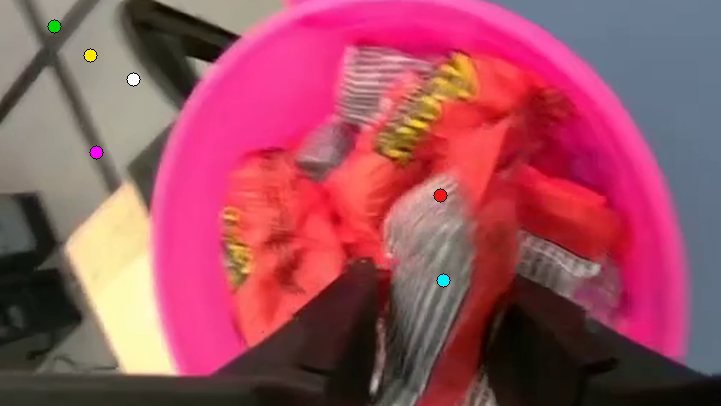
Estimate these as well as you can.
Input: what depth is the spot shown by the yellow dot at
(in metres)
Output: 1.56
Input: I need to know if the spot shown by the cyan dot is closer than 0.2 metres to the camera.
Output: Yes.
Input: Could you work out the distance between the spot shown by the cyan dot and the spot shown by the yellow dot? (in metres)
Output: 1.81
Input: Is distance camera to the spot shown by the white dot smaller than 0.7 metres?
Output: No.
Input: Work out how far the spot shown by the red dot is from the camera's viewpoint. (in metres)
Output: 0.09
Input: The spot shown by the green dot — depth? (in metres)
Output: 1.63
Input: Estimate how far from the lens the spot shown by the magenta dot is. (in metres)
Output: 1.57
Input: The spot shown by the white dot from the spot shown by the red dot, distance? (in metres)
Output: 1.62
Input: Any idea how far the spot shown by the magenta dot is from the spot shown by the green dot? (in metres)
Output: 0.47
